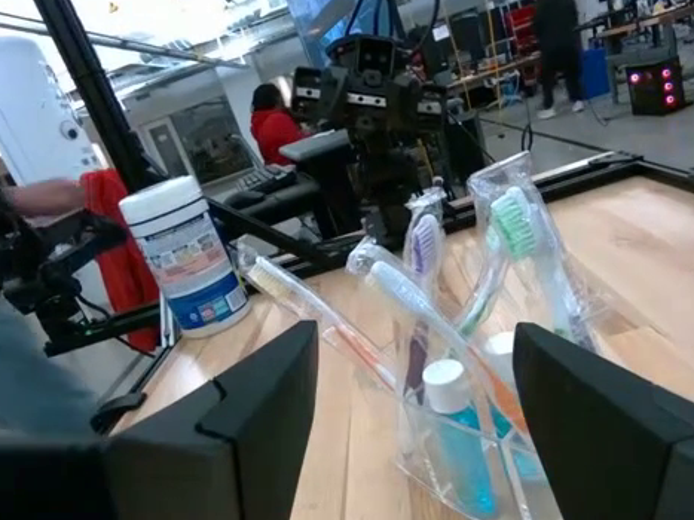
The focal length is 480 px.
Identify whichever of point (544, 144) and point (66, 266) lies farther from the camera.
Probably point (544, 144).
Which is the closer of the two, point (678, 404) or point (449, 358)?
Point (678, 404) is in front.
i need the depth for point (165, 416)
Somewhere near 6.6 cm.
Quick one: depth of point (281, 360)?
8.4 cm or so.
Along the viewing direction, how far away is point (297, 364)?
I'd say 8.6 cm.
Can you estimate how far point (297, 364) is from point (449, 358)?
approx 18.9 cm
